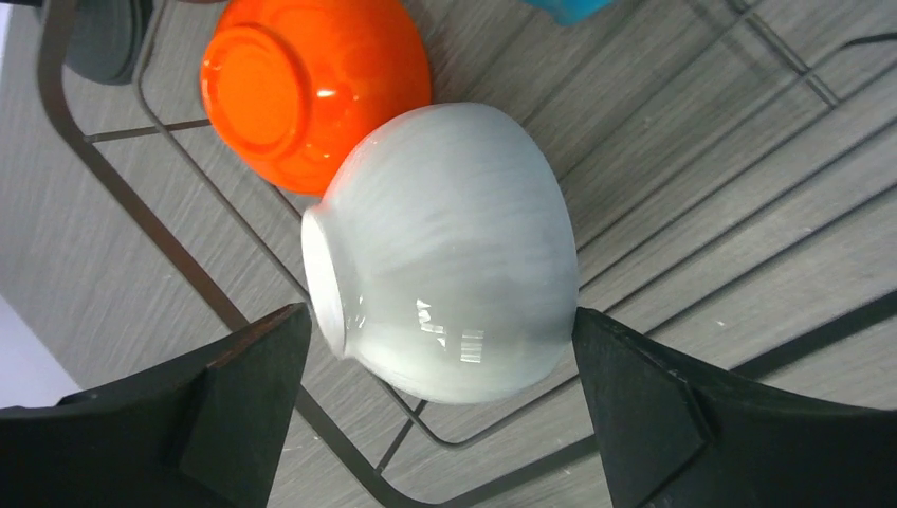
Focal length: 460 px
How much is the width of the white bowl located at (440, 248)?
7.7 centimetres.

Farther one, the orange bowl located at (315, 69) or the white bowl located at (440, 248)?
The orange bowl.

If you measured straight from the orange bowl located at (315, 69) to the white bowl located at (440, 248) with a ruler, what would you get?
10.8 centimetres.

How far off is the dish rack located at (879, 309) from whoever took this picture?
19.3 centimetres.

